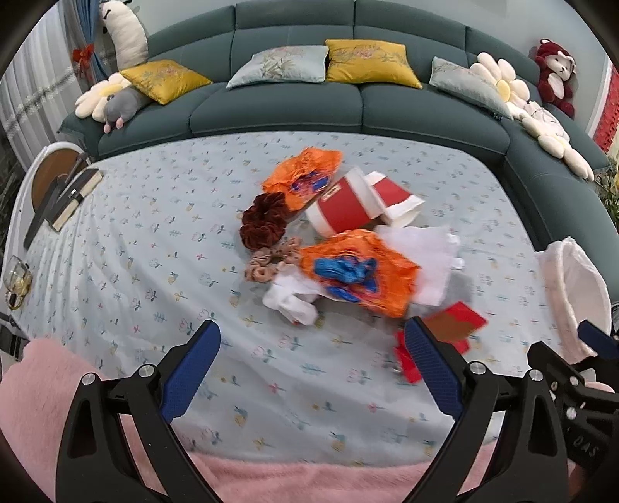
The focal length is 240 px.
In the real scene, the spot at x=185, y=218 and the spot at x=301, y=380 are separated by 0.291 meters, point to point.
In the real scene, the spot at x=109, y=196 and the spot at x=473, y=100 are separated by 1.360 meters, point to point.
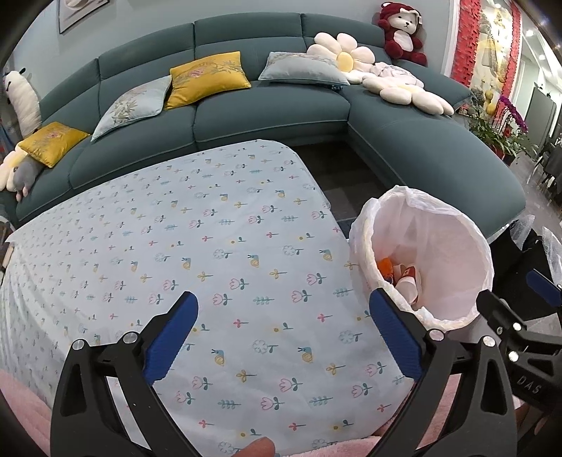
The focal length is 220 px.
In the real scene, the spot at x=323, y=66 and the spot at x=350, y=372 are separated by 1.145 meters, point to point.
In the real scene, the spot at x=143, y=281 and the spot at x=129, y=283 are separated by 0.029 meters, point to point.
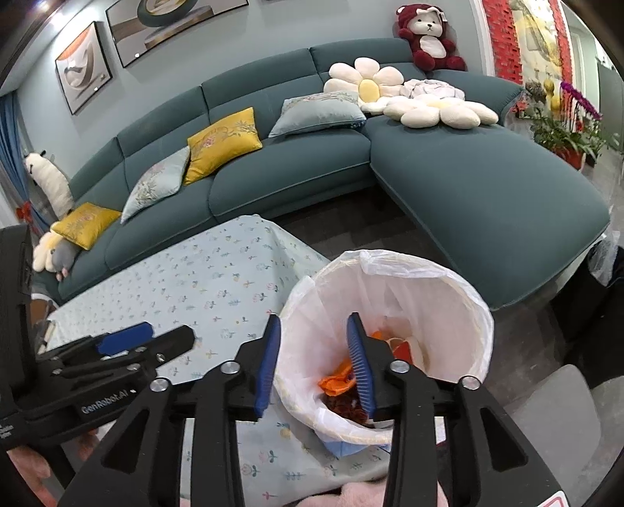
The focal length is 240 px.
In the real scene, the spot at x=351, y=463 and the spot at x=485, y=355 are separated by 0.209 meters, point to point.
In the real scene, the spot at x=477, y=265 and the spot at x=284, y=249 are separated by 0.422 meters, point to point.
